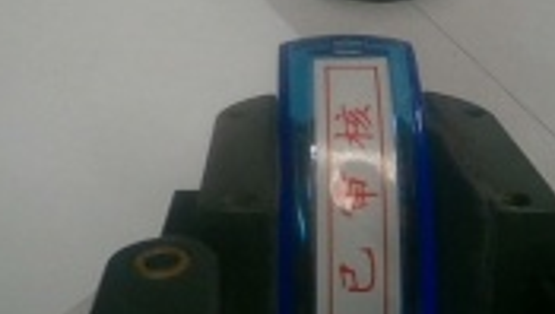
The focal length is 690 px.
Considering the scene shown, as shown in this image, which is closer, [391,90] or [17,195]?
[391,90]

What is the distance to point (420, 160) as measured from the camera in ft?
0.303

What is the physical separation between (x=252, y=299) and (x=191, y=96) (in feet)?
0.416

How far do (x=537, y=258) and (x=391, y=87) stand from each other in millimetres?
32

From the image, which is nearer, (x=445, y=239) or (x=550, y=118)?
(x=445, y=239)

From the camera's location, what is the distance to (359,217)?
0.296 ft

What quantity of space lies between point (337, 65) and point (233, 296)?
0.126 feet

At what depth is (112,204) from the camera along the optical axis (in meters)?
0.189

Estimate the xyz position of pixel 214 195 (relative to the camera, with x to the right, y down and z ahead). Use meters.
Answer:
(-0.007, 0.004, 0.080)

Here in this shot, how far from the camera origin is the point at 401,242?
90 millimetres

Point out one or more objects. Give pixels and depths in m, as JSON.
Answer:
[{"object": "red-lettered label", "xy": [356, 210], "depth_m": 0.090}, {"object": "white paper sheet", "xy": [11, 147], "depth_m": 0.197}]

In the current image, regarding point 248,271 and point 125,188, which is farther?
point 125,188

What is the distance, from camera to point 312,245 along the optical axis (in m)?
0.090

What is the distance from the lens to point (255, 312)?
80 millimetres

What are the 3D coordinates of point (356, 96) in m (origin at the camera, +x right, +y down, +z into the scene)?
(0.011, -0.008, 0.096)

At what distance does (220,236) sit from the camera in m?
0.078

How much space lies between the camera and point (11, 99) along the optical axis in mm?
203
